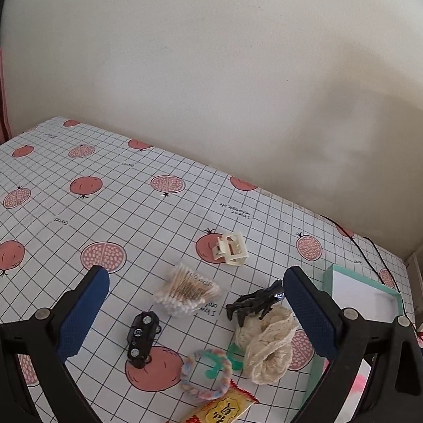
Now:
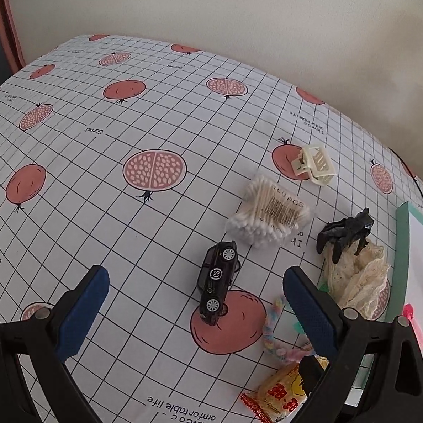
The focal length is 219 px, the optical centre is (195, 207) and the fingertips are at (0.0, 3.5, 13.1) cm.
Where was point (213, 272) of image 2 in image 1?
[136, 331]
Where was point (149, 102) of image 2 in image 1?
[103, 200]
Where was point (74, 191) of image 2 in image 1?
[46, 268]
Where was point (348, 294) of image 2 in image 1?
[252, 349]
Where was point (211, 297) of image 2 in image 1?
[134, 347]
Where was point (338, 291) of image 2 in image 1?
[243, 347]
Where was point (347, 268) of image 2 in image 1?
[252, 330]
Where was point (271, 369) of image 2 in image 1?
[190, 406]
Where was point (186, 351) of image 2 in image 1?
[122, 386]
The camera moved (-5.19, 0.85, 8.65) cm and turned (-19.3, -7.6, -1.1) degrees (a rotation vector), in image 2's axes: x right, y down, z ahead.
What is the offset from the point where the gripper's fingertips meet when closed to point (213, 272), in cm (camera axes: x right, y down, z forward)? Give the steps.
Same point in image 1: (136, 331)
Lens distortion: too large to triangulate
Estimated depth ≈ 16.9 cm
Right of the camera ≈ 1.5 cm
Down from the camera ≈ 5.2 cm
From the fingertips = (right, down, depth) - fingertips = (1.5, 5.2, 16.9) - (0.0, 3.5, 13.1) = (1.5, 1.7, 3.8) cm
Is that point where the fingertips would close? no
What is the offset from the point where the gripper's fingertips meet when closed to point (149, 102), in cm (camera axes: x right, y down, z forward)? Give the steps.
Same point in image 1: (103, 200)
Lens distortion: too large to triangulate
Estimated depth ≈ 29.8 cm
Right of the camera ≈ -6.9 cm
Down from the camera ≈ -15.8 cm
From the fingertips = (right, down, depth) - fingertips = (-6.9, -15.8, 29.8) - (0.0, 3.5, 13.1) = (-6.9, -19.3, 16.7) cm
Is that point where the fingertips would close? no
